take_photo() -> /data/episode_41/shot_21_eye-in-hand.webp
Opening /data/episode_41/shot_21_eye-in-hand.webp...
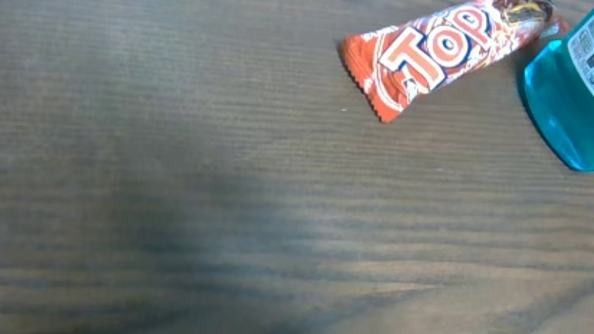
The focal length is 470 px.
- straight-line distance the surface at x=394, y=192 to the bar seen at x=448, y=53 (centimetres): 9.1
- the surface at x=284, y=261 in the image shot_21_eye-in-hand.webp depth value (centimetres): 19.8
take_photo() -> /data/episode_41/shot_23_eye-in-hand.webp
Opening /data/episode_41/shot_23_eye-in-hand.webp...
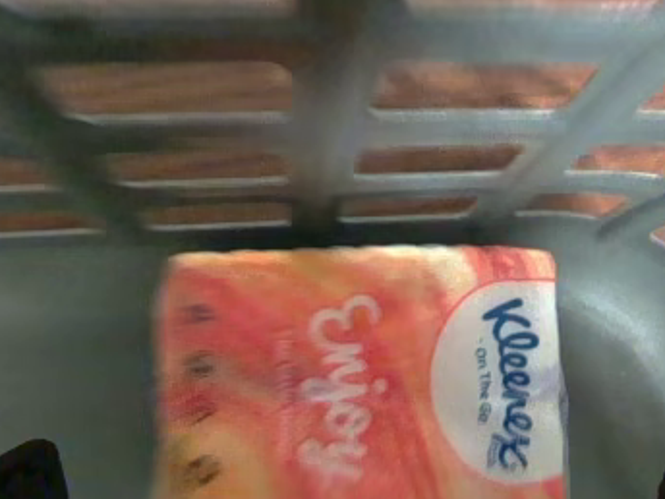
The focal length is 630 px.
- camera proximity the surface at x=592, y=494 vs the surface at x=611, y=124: surface at x=611, y=124
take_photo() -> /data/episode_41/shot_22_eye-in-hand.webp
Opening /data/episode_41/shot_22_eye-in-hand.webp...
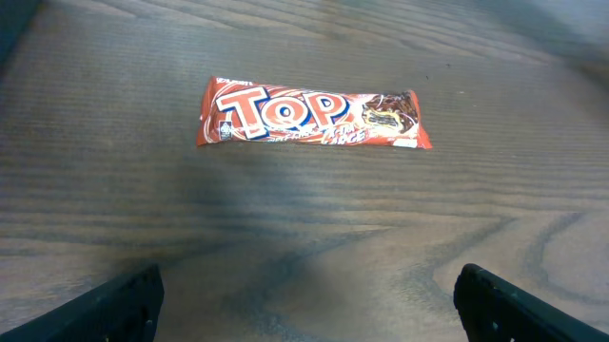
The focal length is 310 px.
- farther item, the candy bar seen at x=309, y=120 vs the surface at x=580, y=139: surface at x=580, y=139
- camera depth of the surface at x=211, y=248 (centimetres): 17.8
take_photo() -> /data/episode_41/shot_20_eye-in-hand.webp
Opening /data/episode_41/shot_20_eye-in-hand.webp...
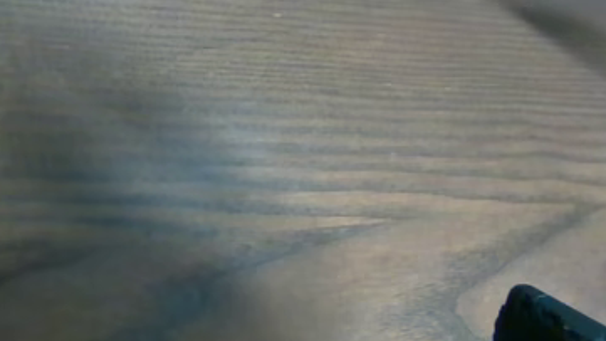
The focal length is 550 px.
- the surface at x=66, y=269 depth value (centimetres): 17.1
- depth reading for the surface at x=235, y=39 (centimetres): 22.9
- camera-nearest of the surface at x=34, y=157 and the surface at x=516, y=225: surface at x=34, y=157
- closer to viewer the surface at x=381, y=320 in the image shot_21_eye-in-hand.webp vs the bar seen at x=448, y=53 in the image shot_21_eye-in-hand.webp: surface at x=381, y=320 in the image shot_21_eye-in-hand.webp
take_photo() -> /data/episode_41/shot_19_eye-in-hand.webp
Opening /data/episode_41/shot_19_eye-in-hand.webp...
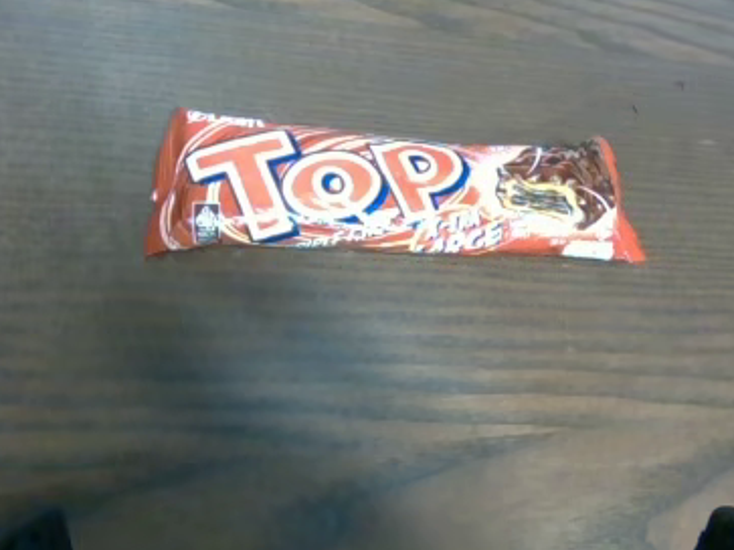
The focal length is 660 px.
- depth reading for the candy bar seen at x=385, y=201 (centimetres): 21.9
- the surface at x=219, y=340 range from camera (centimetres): 19.8
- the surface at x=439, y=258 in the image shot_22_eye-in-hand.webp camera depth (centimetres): 21.3
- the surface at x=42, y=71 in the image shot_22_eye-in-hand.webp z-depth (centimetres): 19.8
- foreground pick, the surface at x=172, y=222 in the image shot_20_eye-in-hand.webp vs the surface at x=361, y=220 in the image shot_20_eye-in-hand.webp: surface at x=172, y=222 in the image shot_20_eye-in-hand.webp
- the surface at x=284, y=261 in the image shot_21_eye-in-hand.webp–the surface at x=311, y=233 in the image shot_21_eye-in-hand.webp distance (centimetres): 1.9
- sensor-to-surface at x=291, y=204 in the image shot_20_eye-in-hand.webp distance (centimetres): 21.1
